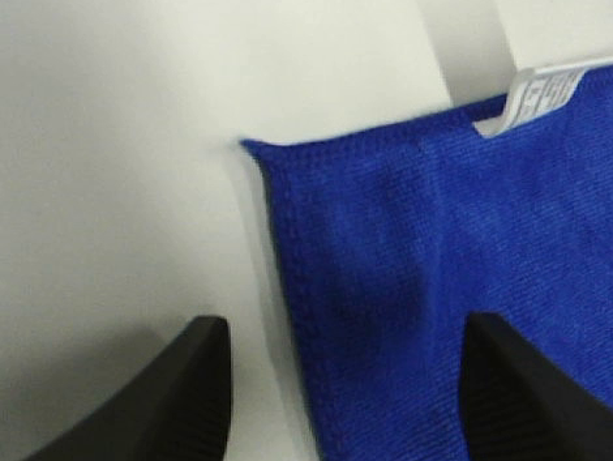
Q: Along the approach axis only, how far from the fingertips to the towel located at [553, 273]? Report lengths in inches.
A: 1.8 inches.
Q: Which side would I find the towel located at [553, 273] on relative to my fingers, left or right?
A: Right.
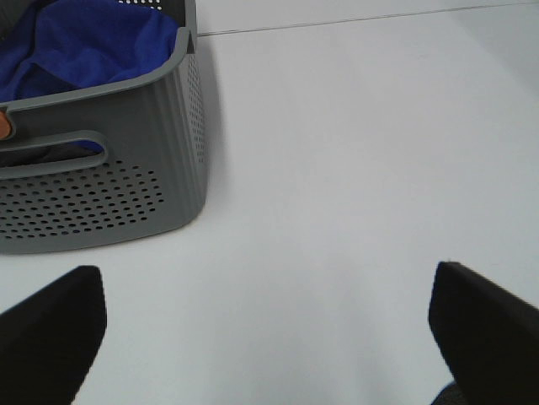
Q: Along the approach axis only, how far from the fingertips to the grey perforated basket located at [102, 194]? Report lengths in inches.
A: 9.2 inches.
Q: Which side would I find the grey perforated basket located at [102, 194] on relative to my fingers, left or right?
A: Left.
